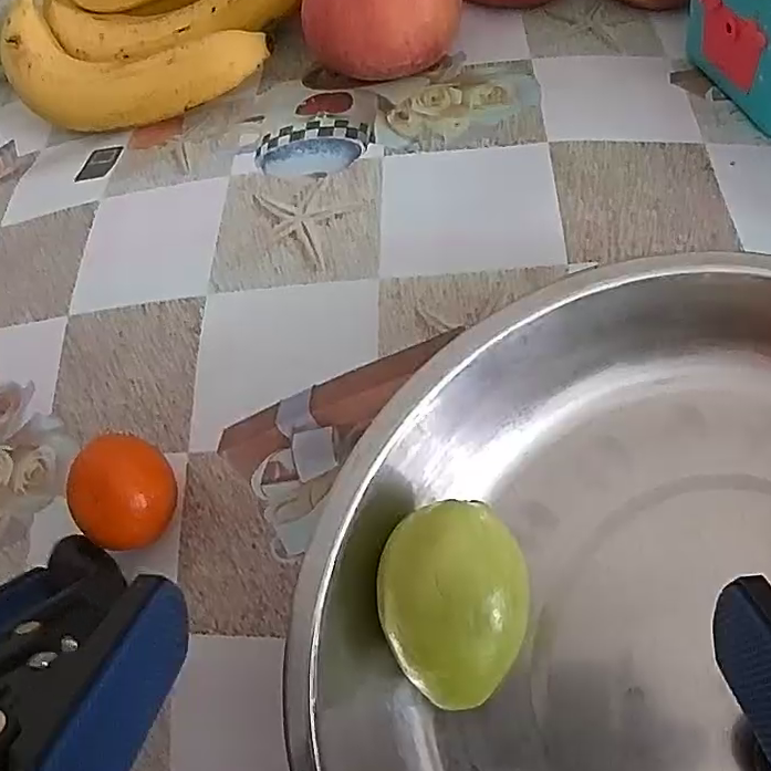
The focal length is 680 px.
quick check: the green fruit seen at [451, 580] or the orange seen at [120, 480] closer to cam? the green fruit
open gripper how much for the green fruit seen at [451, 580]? 1.5 inches
